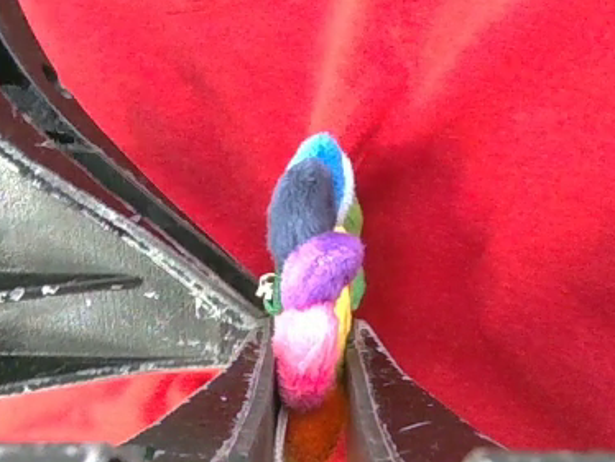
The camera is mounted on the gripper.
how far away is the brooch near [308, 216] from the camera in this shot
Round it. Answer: 0.11 m
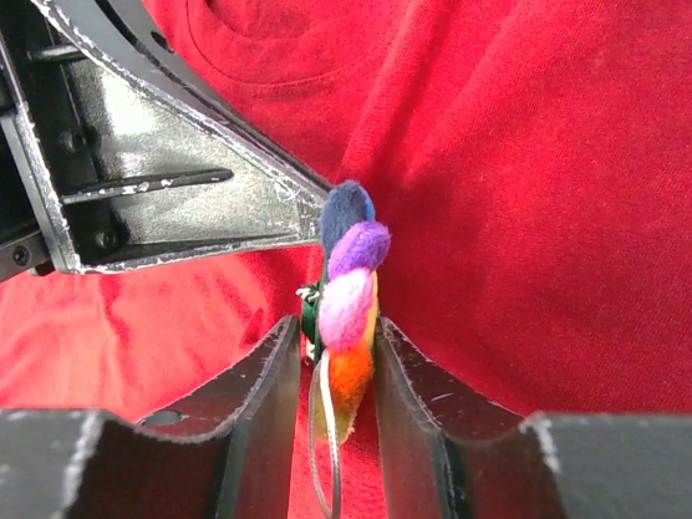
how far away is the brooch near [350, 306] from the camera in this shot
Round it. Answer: 0.11 m
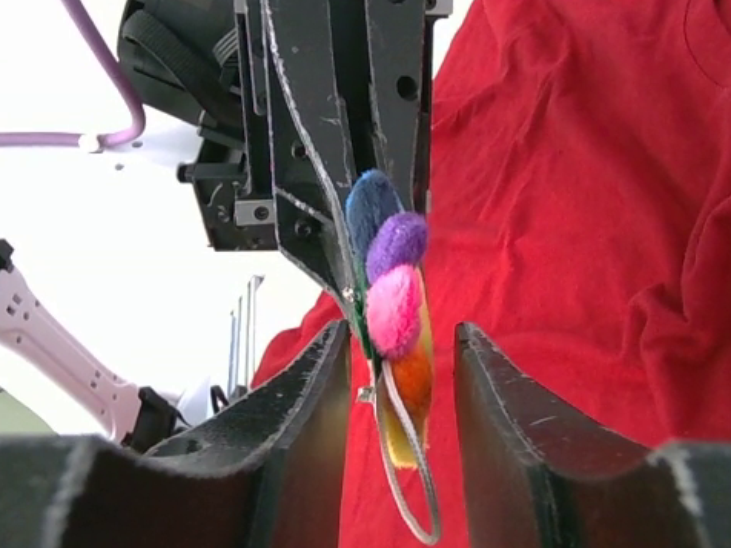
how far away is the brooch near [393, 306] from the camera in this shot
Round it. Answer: 0.12 m
